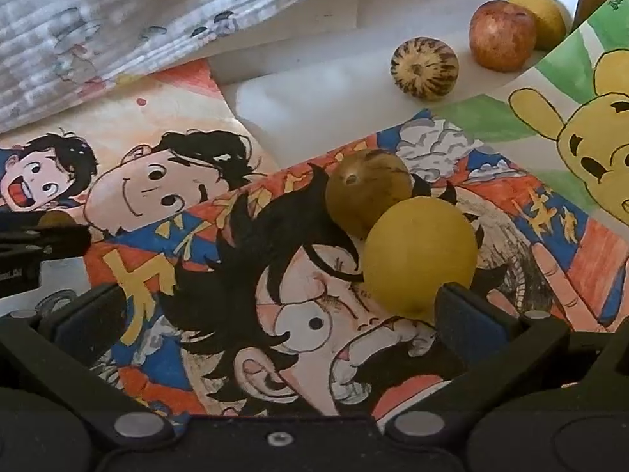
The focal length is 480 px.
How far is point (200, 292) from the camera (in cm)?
24.4
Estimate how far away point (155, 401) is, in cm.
19.7
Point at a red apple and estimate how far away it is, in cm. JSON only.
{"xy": [502, 43], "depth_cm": 36.5}
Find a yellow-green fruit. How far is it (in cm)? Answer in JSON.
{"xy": [420, 256], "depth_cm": 20.3}
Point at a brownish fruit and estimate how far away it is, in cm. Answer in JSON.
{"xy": [369, 190], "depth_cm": 24.4}
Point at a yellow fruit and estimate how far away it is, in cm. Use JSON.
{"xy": [545, 16], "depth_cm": 38.5}
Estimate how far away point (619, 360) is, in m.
0.062
